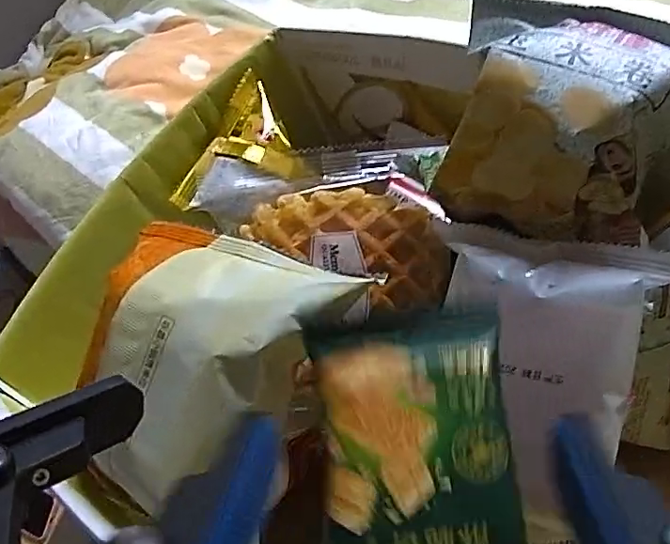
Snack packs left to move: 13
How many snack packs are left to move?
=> There are 13 snack packs left to move.
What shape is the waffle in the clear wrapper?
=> Round
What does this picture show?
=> A gripper with blue-tipped fingers is at a green-sided box of packaged snacks, with patterned fabric beside the box.
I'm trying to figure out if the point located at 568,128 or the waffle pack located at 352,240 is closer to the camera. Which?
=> the point located at 568,128
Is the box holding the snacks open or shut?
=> The box is open.
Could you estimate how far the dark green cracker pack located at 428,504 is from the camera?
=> 10.5 cm
